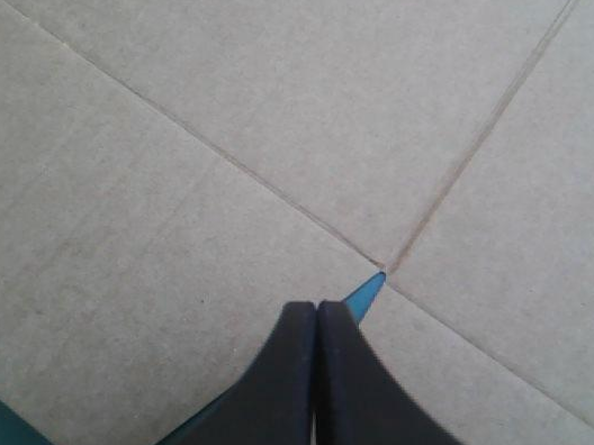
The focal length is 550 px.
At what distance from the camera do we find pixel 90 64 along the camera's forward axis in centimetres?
19.9

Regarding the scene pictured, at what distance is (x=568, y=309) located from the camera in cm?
17.1

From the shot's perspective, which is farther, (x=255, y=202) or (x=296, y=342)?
(x=255, y=202)

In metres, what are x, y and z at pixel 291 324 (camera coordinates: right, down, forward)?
(-0.001, 0.019, 0.106)

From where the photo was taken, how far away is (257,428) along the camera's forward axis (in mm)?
74

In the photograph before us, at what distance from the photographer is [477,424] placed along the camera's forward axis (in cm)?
16.6

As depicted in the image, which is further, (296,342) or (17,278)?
(17,278)

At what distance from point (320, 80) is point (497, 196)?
72 millimetres

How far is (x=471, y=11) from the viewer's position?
7.72 inches

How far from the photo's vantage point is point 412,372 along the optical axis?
17.0 cm

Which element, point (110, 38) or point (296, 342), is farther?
point (110, 38)

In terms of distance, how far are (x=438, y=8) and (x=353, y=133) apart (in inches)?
2.25

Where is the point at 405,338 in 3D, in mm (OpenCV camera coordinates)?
(33, 36, 172)

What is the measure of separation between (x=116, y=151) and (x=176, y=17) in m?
0.055

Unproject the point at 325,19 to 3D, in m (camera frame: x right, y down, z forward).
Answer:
(0.010, -0.074, 0.199)

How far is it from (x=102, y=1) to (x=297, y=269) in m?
0.123

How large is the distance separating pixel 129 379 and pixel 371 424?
0.118 metres

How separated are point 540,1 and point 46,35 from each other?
17.8cm

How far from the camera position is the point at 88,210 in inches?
7.36

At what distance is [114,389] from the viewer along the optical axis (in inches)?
6.86

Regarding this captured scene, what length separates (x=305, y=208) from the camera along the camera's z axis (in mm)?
184
